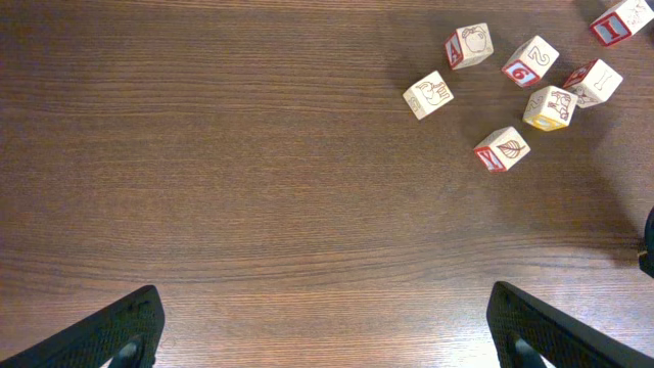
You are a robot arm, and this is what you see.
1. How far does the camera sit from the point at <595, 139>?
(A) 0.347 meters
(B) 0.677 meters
A
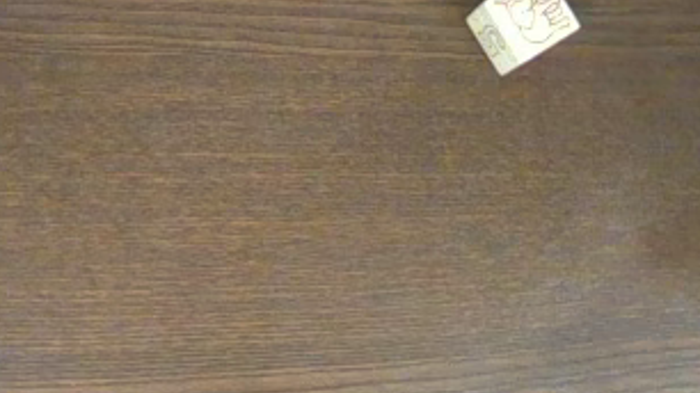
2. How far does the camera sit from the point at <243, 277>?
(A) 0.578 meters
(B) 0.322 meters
B
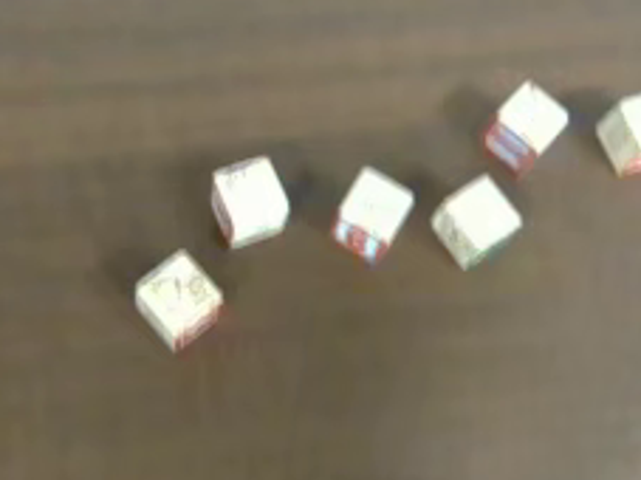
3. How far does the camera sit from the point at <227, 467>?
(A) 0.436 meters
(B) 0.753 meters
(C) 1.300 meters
A
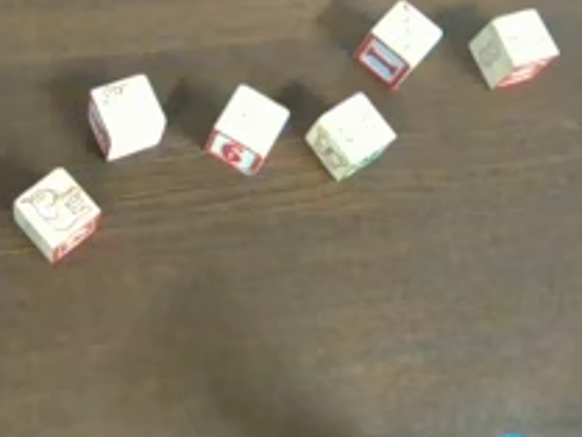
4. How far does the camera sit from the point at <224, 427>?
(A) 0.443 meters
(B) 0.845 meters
A
